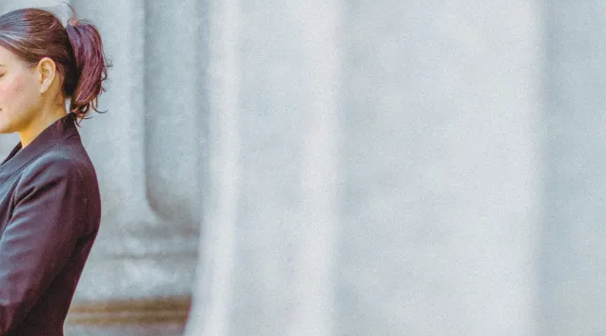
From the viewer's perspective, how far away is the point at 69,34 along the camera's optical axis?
22.1 ft

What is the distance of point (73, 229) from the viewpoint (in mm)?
6290

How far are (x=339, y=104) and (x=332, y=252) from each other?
1.47ft

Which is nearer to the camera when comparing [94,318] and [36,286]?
[36,286]

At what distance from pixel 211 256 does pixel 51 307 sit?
234 centimetres

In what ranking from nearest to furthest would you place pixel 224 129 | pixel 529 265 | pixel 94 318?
pixel 529 265 < pixel 224 129 < pixel 94 318

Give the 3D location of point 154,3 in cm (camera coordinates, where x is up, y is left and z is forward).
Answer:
(146, 131, 1094)

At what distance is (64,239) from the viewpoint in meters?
6.23

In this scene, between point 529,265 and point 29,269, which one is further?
point 29,269

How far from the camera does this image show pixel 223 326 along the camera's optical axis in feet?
13.6

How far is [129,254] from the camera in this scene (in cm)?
1048

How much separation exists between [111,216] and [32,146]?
412 centimetres

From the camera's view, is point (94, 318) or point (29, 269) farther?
point (94, 318)

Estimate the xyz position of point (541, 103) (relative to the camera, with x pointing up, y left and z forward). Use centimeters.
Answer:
(18, -65, 339)

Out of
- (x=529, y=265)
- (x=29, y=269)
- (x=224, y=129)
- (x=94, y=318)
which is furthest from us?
(x=94, y=318)

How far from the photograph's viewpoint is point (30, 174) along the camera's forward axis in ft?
20.8

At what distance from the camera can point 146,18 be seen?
10.9 m

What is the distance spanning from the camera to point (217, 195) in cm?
436

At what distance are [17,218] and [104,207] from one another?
4.48 m

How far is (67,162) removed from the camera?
6.37 m

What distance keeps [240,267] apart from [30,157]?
2.84m

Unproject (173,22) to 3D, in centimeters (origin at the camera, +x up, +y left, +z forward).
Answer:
(130, 115, 1100)

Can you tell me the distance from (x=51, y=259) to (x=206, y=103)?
509cm
